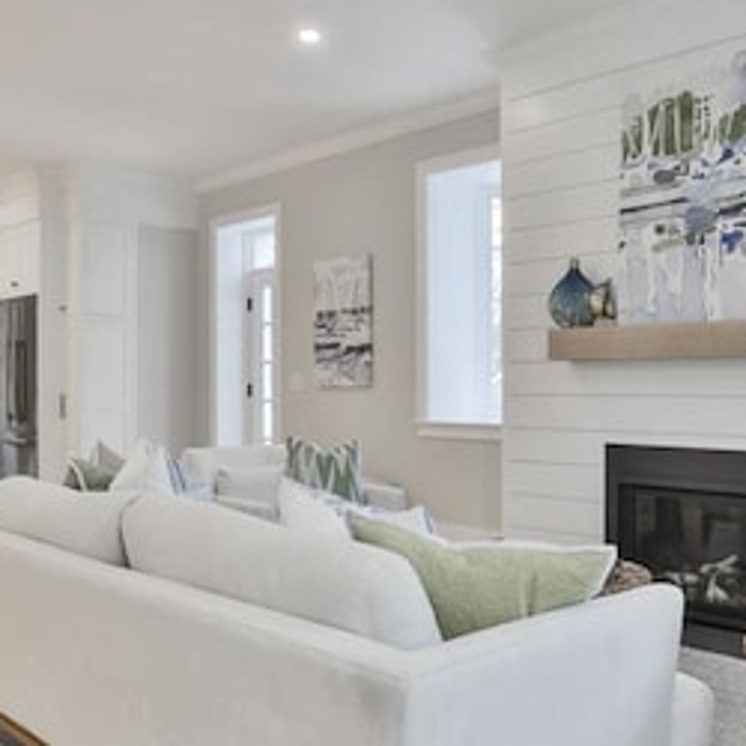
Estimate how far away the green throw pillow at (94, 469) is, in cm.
364.3
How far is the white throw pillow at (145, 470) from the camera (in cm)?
336.1
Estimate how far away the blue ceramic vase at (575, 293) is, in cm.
448.4
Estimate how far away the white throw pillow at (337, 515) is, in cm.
220.9
